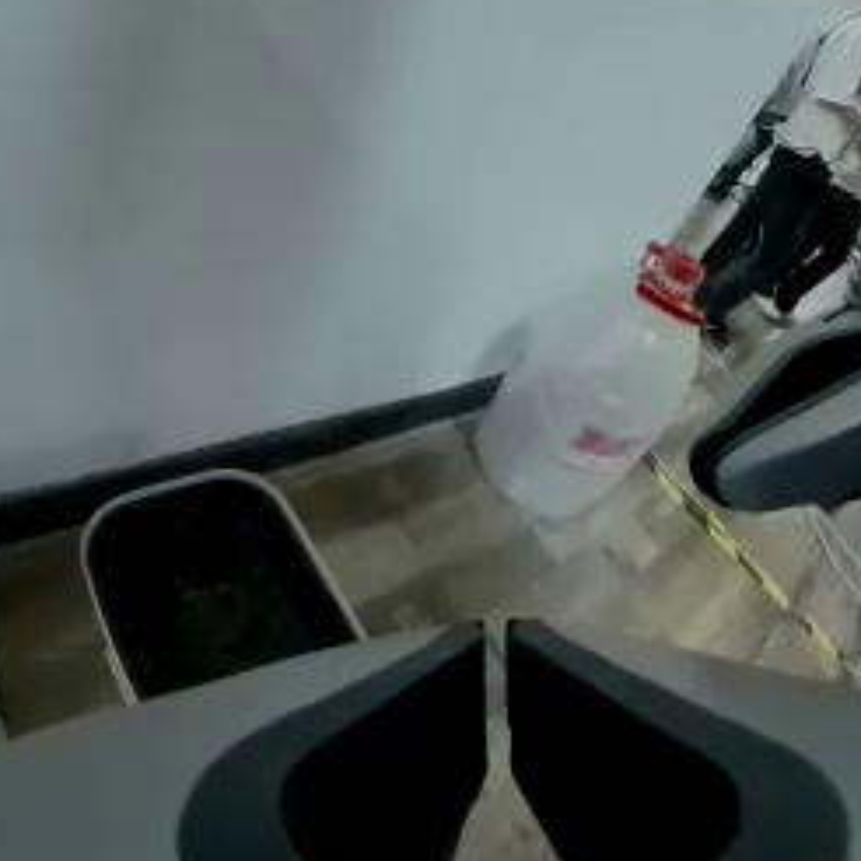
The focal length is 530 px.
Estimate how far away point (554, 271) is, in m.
0.883
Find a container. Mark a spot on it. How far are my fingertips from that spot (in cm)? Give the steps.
Where the fingertips would meet: at (527, 611), depth ≈ 11.0 cm
Container: at (603, 379), depth ≈ 78.9 cm
Forward = object depth − fingertip depth = 78.9 − 11.0 = 67.9 cm
Right of the fingertips ≈ 16.2 cm
Down from the fingertips ≈ -3.5 cm
Straight-line distance = √(forward² + right² + down²) = √(67.9² + 16.2² + (-3.5)²) = 69.9 cm
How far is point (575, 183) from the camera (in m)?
0.732
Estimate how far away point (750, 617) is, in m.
1.007
